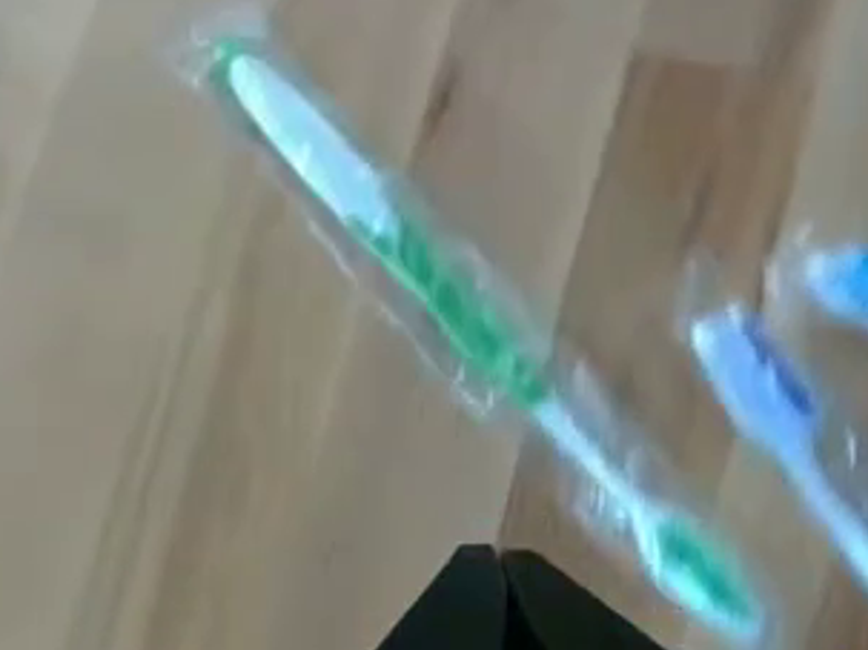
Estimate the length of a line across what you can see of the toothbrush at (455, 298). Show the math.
Real size ~ 18.9 cm
Edges: (219, 39), (761, 634)
Size in the image = sqrt((761 - 219)**2 + (634 - 39)**2) = 805 px
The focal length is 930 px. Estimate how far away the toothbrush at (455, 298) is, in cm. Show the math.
Depth = focal length * real size / size in the image = 930 * 18.9 / 805 = 21.8 cm
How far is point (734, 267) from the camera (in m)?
0.211
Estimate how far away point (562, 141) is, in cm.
21.9
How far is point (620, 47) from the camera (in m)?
0.222
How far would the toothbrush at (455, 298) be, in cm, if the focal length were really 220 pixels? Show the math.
Depth = focal length * real size / size in the image = 220 * 18.9 / 805 = 5.2 cm
